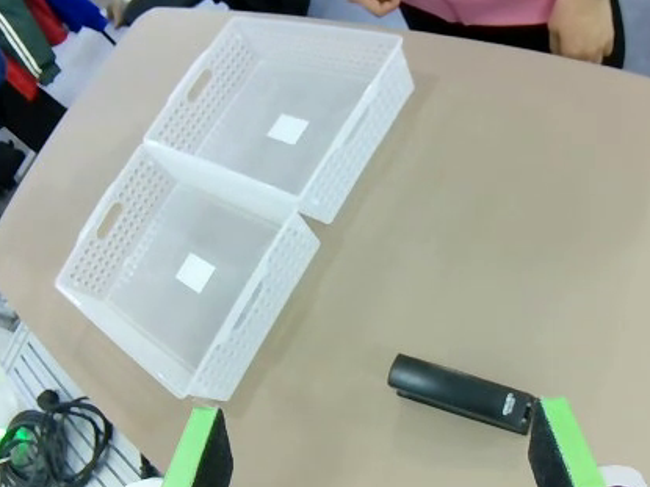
From this vantage point, how far off is the spot at pixel (135, 321), in m?
0.672m

How far into the scene is the spot at pixel (558, 349), counting from the camera, in m?
0.436m

Find the distance between the spot at pixel (563, 307) and the camera. In m, please.
0.449m

Distance of the spot at pixel (320, 396) from camera < 0.23m? True or false?
False

Tell me how far into the scene the spot at pixel (381, 309) sits, measured from the camera. In m, please.
0.530m

I'd like to know how much farther the spot at pixel (561, 28) is than the spot at pixel (591, 74) from where the camera is. In m, please.
0.130m

Checking: how far is the spot at pixel (591, 74) from the spot at pixel (320, 396), in m?
0.427m

dist the spot at pixel (561, 28) to the spot at pixel (381, 309), in m?
0.446m

